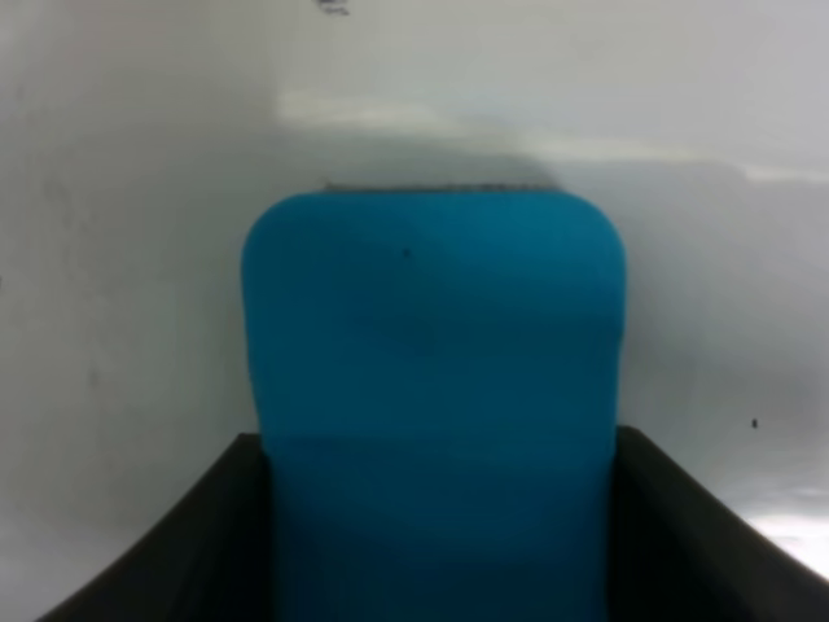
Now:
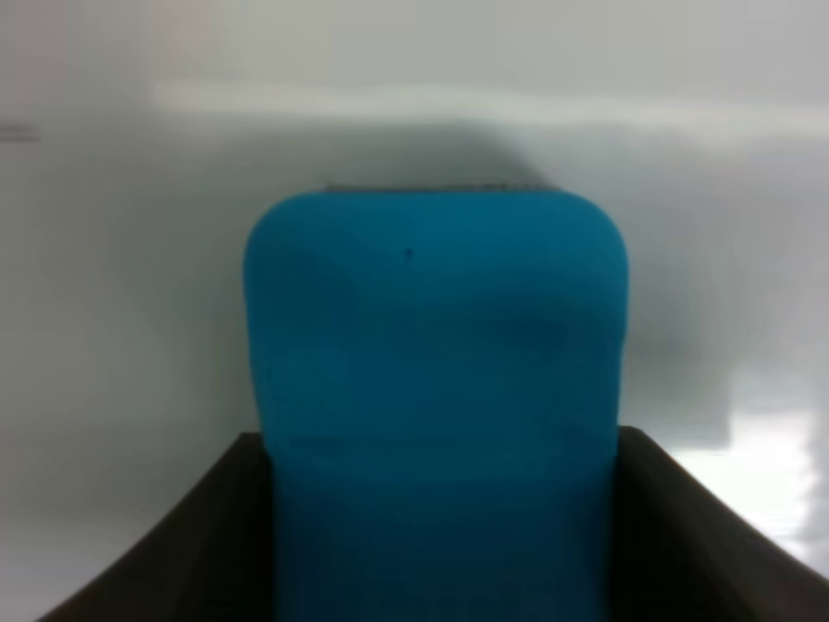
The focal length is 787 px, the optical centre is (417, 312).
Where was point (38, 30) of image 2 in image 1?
out of view
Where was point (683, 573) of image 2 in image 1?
on the gripper
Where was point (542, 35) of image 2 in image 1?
out of view
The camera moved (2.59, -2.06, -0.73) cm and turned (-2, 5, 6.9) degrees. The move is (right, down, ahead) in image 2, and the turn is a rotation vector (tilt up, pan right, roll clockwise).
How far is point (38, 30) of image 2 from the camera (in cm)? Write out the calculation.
Match in image 1: out of view, so can't triangulate
Depth ≈ 13.2 cm
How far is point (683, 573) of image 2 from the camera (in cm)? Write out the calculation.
Match in image 1: it moves with the camera, so can't triangulate
Depth ≈ 11.2 cm
